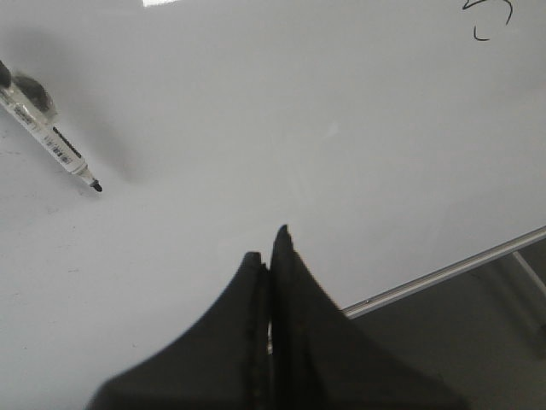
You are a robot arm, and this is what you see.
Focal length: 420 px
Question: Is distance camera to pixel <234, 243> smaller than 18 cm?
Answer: No

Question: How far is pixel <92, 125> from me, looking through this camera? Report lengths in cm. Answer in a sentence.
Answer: From the viewpoint of this photo, pixel <92, 125> is 32 cm away.

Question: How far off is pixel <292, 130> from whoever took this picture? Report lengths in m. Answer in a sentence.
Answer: Along the camera's viewing axis, pixel <292, 130> is 0.37 m out.

